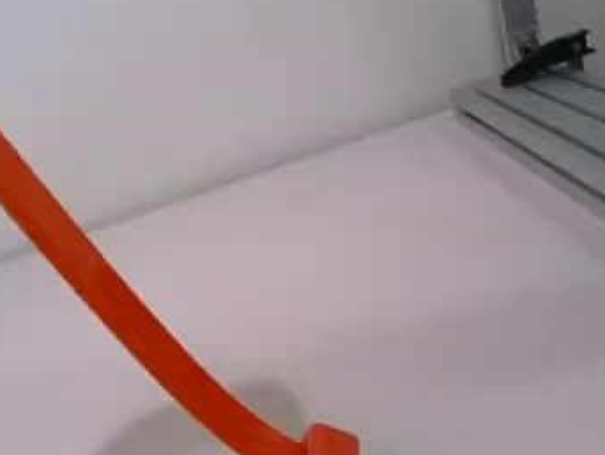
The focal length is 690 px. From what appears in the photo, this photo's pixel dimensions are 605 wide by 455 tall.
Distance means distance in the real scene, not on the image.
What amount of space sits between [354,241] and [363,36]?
0.34m

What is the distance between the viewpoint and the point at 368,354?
46.7 cm

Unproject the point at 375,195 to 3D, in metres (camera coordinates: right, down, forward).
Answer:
(0.076, -0.032, 0.723)

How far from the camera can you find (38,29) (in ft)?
2.72

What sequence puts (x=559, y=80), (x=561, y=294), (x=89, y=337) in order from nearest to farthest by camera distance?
(x=561, y=294), (x=89, y=337), (x=559, y=80)

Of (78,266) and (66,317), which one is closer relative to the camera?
(78,266)

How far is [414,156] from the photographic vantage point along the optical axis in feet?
2.61

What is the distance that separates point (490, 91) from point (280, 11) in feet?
0.87

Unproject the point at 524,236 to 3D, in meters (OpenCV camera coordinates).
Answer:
(0.176, 0.008, 0.549)

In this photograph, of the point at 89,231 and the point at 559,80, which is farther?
the point at 89,231

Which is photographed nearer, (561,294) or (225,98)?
(561,294)

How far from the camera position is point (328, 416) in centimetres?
42.0

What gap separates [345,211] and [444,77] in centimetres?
28.6

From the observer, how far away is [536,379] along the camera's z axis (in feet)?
1.28

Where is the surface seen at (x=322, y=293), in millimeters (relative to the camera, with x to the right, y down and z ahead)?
(17, 55, 570)

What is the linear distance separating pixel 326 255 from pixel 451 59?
38.7 cm

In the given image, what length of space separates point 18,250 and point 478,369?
28.00 inches

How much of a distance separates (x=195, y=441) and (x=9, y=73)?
1.968 ft

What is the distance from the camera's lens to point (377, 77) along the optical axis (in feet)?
2.92

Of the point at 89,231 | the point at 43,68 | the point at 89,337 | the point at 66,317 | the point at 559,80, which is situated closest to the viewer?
the point at 89,337

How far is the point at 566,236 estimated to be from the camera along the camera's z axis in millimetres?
529

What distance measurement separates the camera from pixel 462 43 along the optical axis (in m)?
0.88

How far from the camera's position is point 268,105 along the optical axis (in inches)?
35.07
